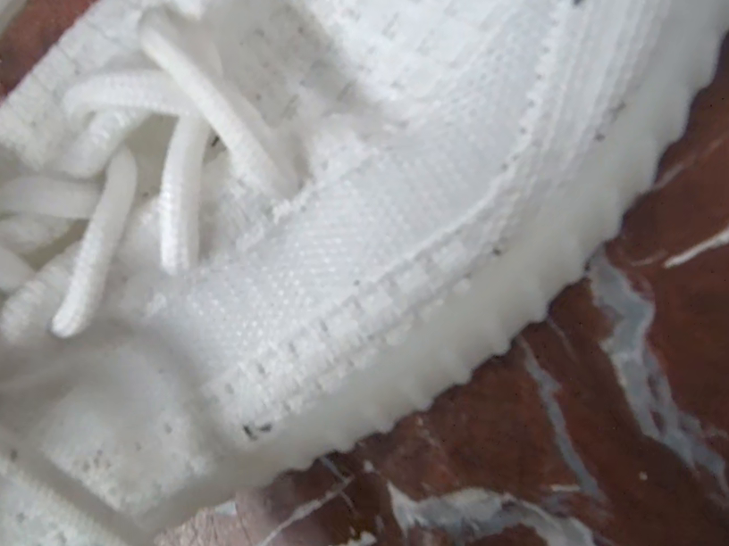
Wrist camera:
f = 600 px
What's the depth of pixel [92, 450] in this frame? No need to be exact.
Somewhere near 0.10 m.
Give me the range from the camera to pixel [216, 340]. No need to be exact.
Approximately 0.10 m.
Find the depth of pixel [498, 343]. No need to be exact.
Somewhere near 0.11 m.
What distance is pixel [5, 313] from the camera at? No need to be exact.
Somewhere near 0.07 m.
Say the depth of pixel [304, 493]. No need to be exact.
Depth: 0.13 m.
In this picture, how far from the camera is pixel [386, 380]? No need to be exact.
Its depth is about 0.10 m.
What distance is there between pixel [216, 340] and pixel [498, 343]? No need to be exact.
Looks like 0.05 m.
